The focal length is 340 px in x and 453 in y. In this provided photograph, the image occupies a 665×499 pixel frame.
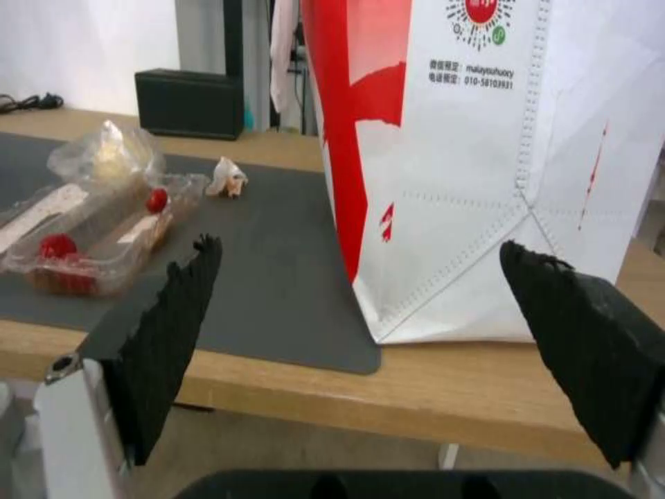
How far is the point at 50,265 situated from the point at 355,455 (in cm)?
102.4

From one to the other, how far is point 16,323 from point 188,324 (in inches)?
10.99

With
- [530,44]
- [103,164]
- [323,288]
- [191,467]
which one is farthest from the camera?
[191,467]

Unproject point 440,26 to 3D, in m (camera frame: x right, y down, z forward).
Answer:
(0.068, -0.108, 0.215)

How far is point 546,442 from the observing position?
0.798 feet

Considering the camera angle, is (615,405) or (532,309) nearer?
(615,405)

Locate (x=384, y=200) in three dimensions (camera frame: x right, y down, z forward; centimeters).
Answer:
(3.7, -2.8, 25.0)

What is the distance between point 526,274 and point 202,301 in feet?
0.343

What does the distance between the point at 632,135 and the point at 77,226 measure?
507 millimetres

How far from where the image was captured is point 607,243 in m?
0.260

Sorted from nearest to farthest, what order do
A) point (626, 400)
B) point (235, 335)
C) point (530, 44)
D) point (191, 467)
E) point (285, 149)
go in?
point (626, 400), point (530, 44), point (235, 335), point (285, 149), point (191, 467)

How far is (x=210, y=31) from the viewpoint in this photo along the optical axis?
0.952m

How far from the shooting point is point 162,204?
16.45 inches

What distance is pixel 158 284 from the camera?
0.296 feet

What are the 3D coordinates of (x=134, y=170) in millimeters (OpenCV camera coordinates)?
(-269, -83, 453)

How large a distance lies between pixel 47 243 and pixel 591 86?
0.440 metres

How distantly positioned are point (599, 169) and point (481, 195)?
85mm

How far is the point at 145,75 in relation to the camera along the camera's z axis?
677 mm

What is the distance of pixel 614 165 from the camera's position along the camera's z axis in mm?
241

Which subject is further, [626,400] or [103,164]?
[103,164]

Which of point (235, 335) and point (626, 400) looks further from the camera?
point (235, 335)

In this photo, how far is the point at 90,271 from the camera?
0.285 m

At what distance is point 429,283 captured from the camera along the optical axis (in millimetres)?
262
